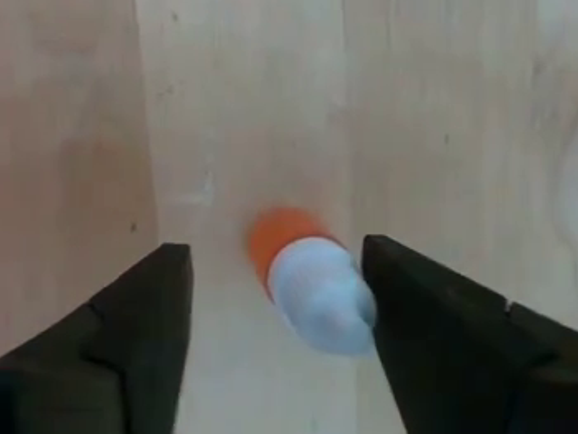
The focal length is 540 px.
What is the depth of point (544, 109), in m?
0.136
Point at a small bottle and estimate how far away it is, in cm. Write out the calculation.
Location: (311, 278)
Opposite edges: (275, 306), (352, 260)
Size in the image = √((352 − 275)² + (306 − 260)²) = 90 px
Physical size ≈ 1.5 cm
Distance from the camera = focal length × physical size / size in the image = 540 × 1.5 / 90 = 9.0 cm
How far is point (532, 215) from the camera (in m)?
0.140
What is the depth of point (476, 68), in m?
0.132
